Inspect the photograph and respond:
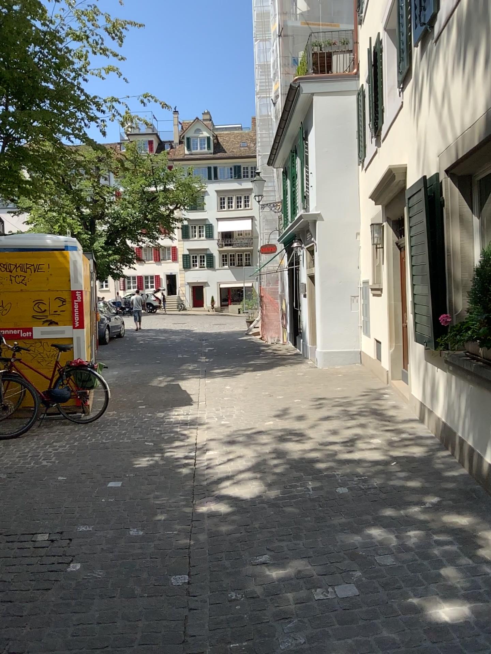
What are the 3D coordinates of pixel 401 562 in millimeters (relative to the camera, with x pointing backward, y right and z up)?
(-2932, 832, -1274)

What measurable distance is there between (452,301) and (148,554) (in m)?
3.15

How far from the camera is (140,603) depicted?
2.75 meters

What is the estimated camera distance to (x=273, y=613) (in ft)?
8.48

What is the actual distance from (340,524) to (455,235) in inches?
102

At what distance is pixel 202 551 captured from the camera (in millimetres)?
3248

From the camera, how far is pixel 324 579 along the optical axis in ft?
9.25

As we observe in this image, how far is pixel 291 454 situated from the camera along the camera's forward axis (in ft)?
16.3

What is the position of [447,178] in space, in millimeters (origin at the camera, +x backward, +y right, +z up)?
(-4516, 1662, 1211)

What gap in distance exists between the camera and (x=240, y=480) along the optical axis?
4422 mm

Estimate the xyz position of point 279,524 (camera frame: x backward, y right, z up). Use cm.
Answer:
(-355, 21, -129)

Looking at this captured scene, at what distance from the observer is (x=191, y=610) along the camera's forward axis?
8.73 feet

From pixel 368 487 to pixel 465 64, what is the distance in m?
3.08

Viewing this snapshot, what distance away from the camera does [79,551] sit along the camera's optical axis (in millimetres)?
3297

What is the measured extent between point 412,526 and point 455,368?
4.54 ft

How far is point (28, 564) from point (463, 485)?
2.90m

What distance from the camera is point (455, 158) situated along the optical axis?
4.07 m
